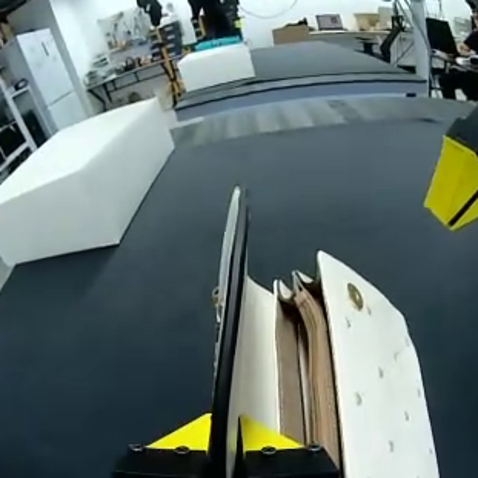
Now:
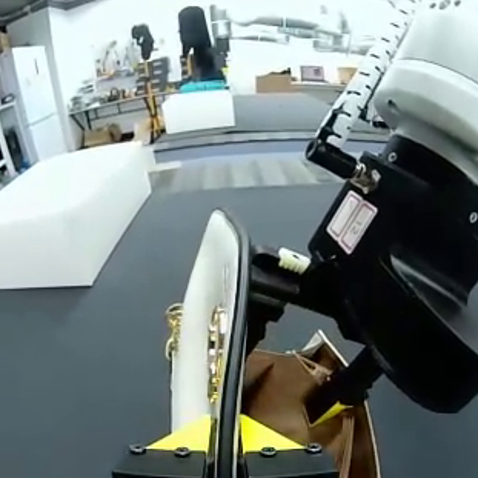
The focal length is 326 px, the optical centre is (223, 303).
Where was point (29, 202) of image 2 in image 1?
[47, 171]
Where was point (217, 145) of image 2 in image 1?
[239, 96]
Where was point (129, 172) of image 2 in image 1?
[148, 129]
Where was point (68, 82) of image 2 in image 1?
[80, 58]
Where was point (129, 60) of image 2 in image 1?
[140, 29]
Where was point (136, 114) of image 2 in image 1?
[154, 80]
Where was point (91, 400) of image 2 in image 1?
[122, 360]
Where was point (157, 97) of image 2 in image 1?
[174, 61]
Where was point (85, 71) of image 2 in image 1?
[96, 46]
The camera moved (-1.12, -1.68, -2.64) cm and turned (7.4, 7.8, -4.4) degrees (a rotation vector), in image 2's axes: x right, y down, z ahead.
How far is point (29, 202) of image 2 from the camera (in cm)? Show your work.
Same point in image 1: (47, 171)
Lens distortion: too large to triangulate
Depth by eye ~ 49.2 cm
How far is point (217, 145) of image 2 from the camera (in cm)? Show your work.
Same point in image 1: (239, 96)
Lens distortion: too large to triangulate
Depth by eye ~ 115.6 cm
